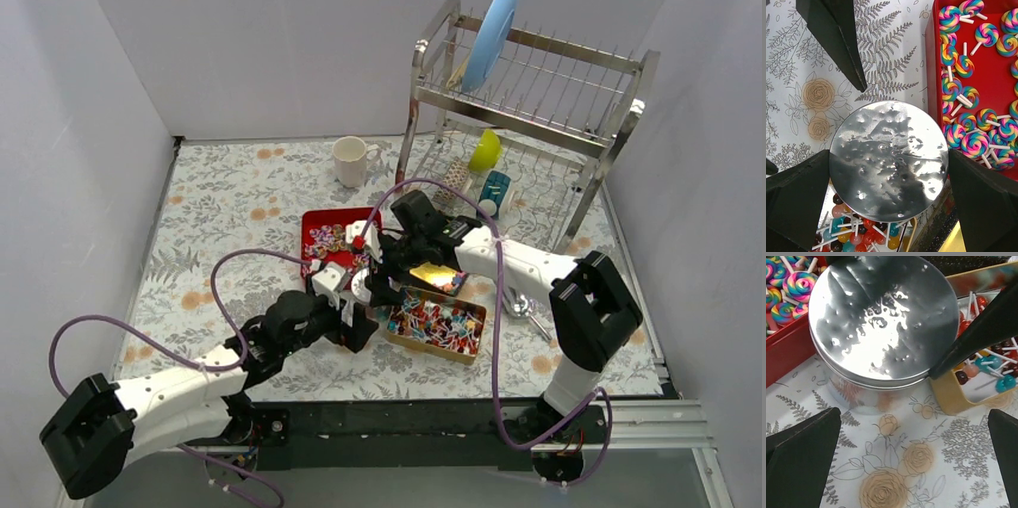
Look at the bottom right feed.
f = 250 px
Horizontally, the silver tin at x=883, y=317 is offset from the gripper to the left.
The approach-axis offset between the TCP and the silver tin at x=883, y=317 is 3.5 centimetres.
